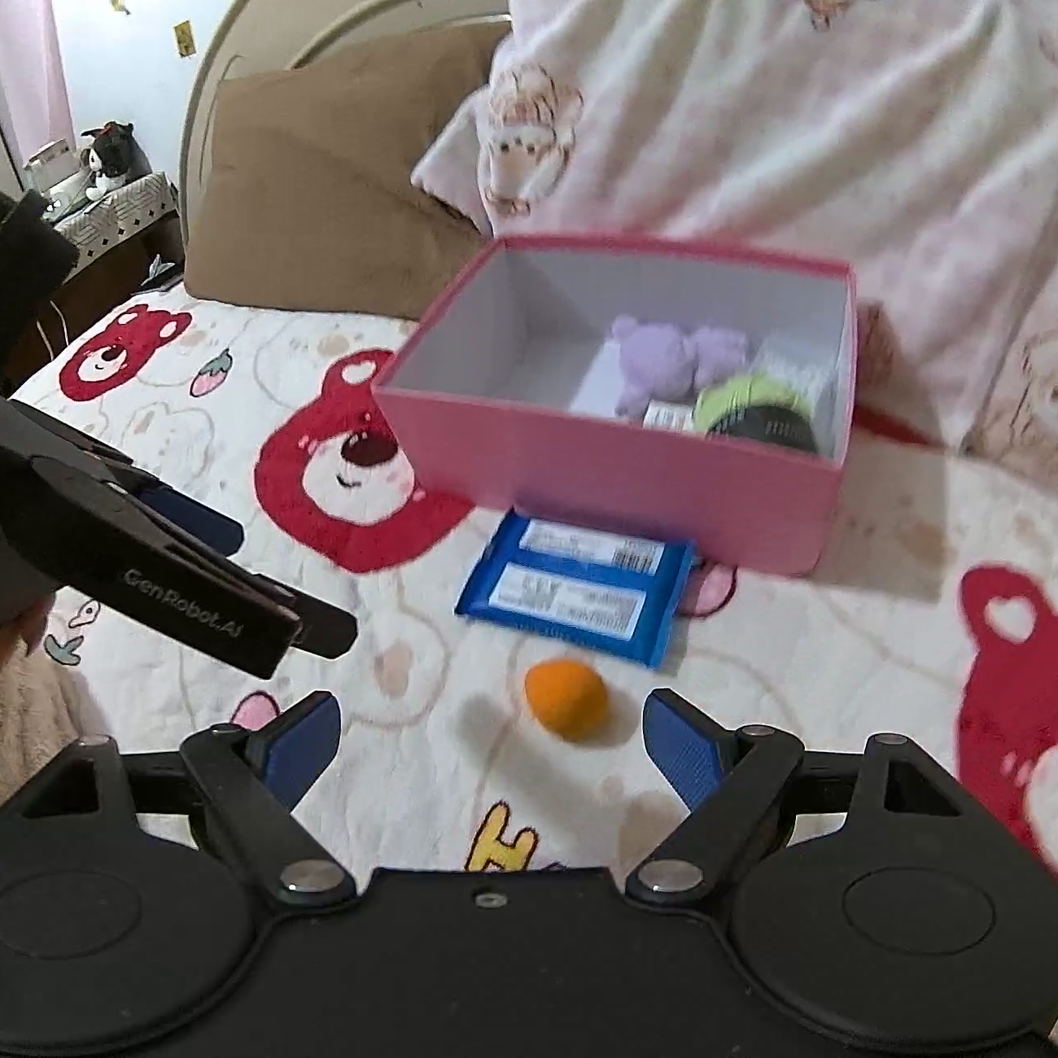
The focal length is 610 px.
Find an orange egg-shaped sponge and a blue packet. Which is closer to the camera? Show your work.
Orange egg-shaped sponge: at (568, 688), depth ≈ 29.1 cm
Blue packet: at (580, 595), depth ≈ 34.4 cm
Comparison: 29.1 < 34.4
Closer: orange egg-shaped sponge
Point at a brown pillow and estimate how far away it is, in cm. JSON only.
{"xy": [320, 196], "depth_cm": 57.0}
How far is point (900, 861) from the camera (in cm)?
4.9
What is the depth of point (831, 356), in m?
0.390
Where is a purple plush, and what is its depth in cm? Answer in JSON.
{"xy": [662, 359], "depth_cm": 41.6}
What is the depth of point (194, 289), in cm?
76.9
